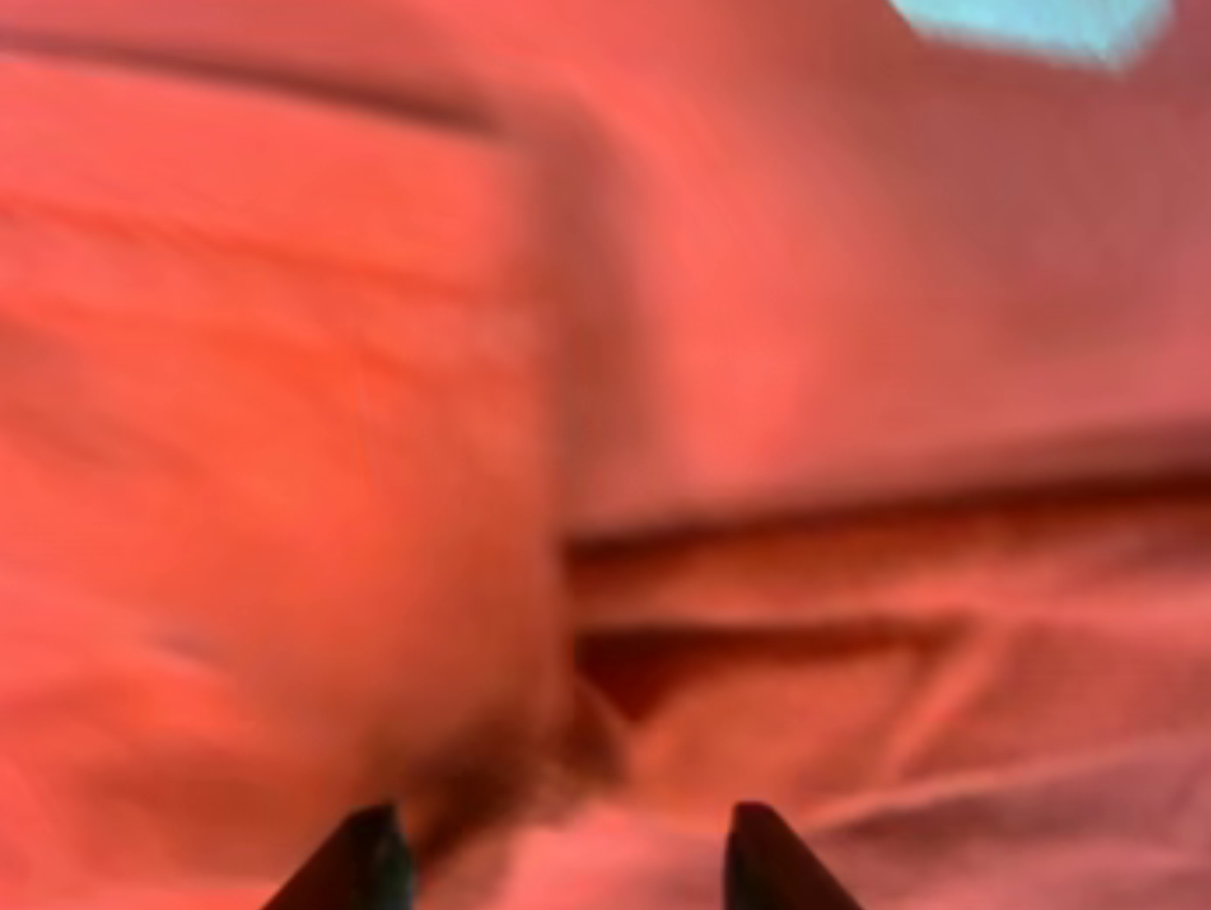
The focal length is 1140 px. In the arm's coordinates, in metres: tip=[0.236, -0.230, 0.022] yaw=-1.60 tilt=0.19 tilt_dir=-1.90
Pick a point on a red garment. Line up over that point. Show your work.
Red garment: pixel (509, 379)
Spot straight below the gripper: (529, 692)
Gap right in the image ≈ -0.001 m
Gap up in the image ≈ 0.034 m
Image right, in the arm's axes = (cos(yaw), sin(yaw)) = (cos(-1.60), sin(-1.60)) = (-0.029, -1.000)
Image up, in the arm's axes = (-sin(yaw), cos(yaw)) = (1.000, -0.029)
Move = gap right × image right + gap up × image up = -0.001 × (-0.029, -1.000) + 0.034 × (1.000, -0.029) = (0.034, 0.000) m
New position = tip + move = (0.236, -0.230) + (0.034, 0.000) = (0.270, -0.230) m
Length of the move = √(0.034² + 0.000²) = 0.034 m
Lined up before the move (within 0.02 m)? 0.034 ≥ 0.02, so no
